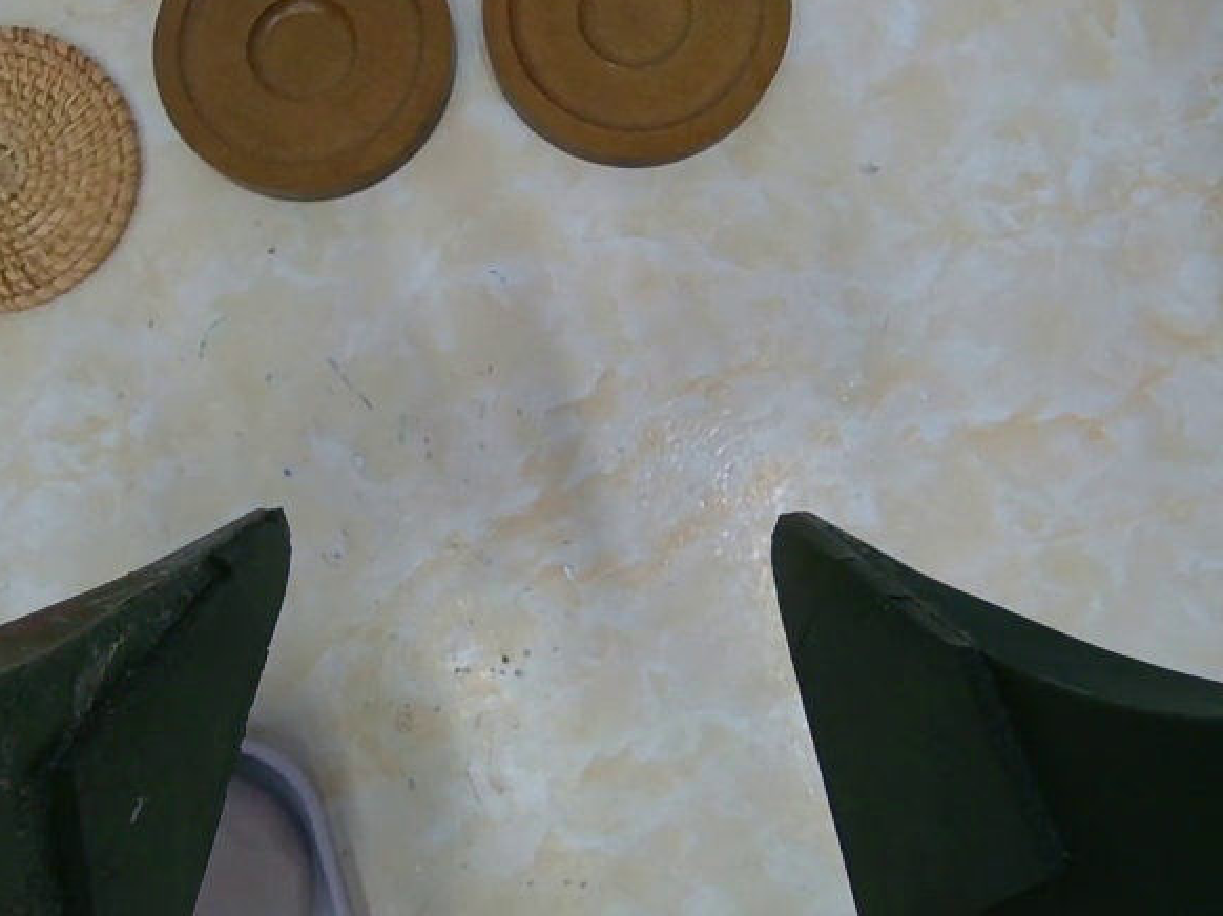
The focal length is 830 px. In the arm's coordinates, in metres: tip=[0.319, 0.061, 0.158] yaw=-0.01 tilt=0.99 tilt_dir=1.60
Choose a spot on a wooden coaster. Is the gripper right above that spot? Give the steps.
Wooden coaster: at (637, 22)
Where the gripper would land: (561, 522)
Error right in the image ≈ 0.028 m
Error up in the image ≈ 0.179 m
Image right, in the arm's axes = (cos(yaw), sin(yaw)) = (cos(-0.01), sin(-0.01)) = (1.000, -0.010)
Image up, in the arm's axes = (-sin(yaw), cos(yaw)) = (0.010, 1.000)
Move = error right × image right + error up × image up = 0.028 × (1.000, -0.010) + 0.179 × (0.010, 1.000) = (0.030, 0.179) m
New position = tip + move = (0.319, 0.061) + (0.030, 0.179) = (0.349, 0.240) m
Distance to move = √(0.030² + 0.179²) = 0.181 m
Lined up (within 0.02 m)? 0.181 ≥ 0.02, so no
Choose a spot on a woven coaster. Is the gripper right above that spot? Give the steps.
Woven coaster: at (7, 133)
Where the gripper would land: (561, 522)
Error right in the image ≈ -0.204 m
Error up in the image ≈ 0.142 m
Image right, in the arm's axes = (cos(yaw), sin(yaw)) = (cos(-0.01), sin(-0.01)) = (1.000, -0.010)
Image up, in the arm's axes = (-sin(yaw), cos(yaw)) = (0.010, 1.000)
Move = error right × image right + error up × image up = -0.204 × (1.000, -0.010) + 0.142 × (0.010, 1.000) = (-0.203, 0.144) m
New position = tip + move = (0.319, 0.061) + (-0.203, 0.144) = (0.116, 0.205) m
Distance to move = √((-0.203)² + 0.144²) = 0.249 m
Lined up (within 0.02 m)? 0.249 ≥ 0.02, so no
